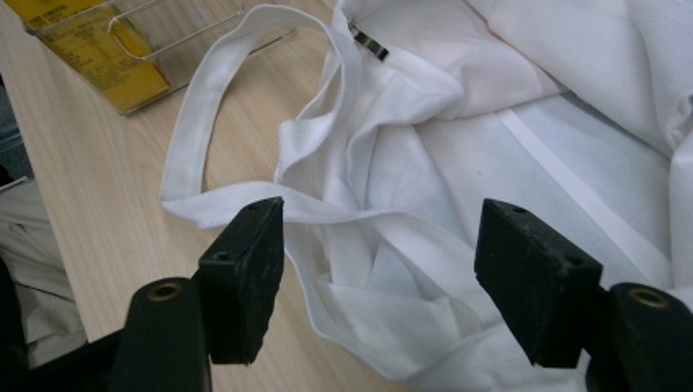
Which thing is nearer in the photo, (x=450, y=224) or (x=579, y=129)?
(x=450, y=224)

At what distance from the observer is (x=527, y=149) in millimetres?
226

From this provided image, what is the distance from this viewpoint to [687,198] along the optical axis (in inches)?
6.80

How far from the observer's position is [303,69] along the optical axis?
0.27 m

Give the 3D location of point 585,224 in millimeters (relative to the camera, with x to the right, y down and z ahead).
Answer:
(137, 16, 201)

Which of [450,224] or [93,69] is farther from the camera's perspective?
[93,69]

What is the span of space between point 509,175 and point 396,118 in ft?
0.27

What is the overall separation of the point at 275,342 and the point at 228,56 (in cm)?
19.5

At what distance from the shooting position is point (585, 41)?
0.22 meters

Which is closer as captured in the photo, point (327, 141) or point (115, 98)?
point (327, 141)

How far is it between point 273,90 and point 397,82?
94mm

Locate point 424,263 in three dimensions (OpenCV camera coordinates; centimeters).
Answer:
(3.8, 3.3, 17.3)

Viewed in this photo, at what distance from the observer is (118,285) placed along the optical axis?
211 millimetres

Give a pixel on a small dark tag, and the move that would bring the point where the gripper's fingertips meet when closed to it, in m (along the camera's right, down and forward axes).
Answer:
(370, 43), offset (0.007, -0.109, 0.126)

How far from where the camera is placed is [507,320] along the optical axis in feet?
0.28

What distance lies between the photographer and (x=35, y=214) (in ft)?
1.09

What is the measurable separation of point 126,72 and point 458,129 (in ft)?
0.73

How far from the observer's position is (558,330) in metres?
0.07
